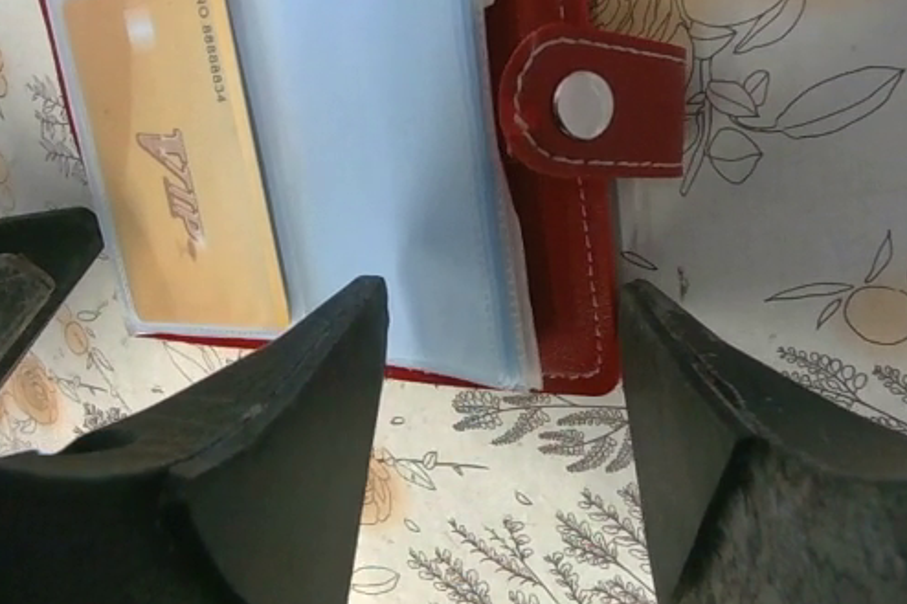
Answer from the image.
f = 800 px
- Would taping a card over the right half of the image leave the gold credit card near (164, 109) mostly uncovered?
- Yes.
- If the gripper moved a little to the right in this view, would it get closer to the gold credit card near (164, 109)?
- No.
